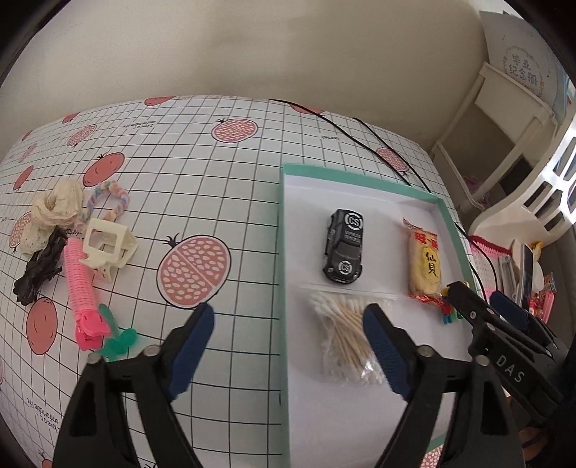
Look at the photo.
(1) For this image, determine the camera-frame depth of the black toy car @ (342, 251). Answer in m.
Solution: 0.185 m
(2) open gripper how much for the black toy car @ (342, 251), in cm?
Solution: 3.2 cm
